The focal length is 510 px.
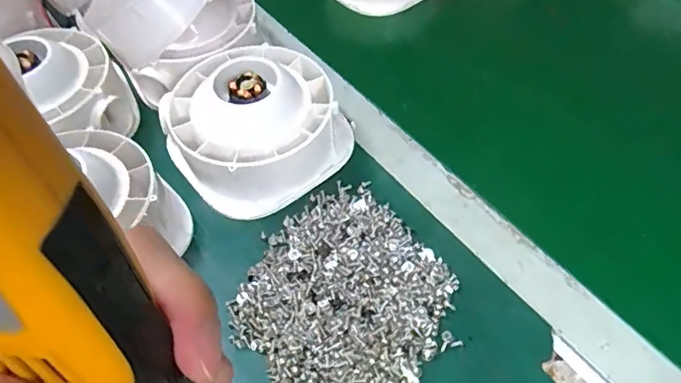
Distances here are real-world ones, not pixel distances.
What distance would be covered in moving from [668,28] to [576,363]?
486mm

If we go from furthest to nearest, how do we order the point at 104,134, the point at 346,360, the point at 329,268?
the point at 104,134, the point at 329,268, the point at 346,360

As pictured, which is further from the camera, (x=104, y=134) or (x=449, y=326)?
(x=104, y=134)

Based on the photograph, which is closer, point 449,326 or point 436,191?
point 449,326

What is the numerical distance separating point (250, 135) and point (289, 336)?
5.76 inches

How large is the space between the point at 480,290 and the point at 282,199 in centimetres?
16.3

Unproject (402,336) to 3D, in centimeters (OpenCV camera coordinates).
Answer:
(3.9, 9.2, 32.5)

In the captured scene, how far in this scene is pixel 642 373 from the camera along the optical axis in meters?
0.31

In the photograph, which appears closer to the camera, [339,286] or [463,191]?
[339,286]

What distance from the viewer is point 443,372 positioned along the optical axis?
316 mm

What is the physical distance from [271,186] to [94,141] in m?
0.14

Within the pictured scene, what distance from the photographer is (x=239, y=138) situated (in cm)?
37.8

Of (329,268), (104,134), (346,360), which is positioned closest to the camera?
(346,360)

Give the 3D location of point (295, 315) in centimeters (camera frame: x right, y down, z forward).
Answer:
(-2.9, 8.1, 33.4)

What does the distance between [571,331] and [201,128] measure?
0.29m

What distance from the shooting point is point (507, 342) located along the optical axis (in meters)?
0.33

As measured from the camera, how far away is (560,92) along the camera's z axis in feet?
2.27

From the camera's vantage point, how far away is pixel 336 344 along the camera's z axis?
32.1 cm

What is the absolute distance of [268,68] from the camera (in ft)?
1.31

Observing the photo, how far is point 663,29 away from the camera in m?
0.61

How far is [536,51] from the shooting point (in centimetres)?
68.2

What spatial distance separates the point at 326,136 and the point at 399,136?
0.219 ft

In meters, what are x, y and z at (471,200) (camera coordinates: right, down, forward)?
(0.100, 0.007, 0.391)
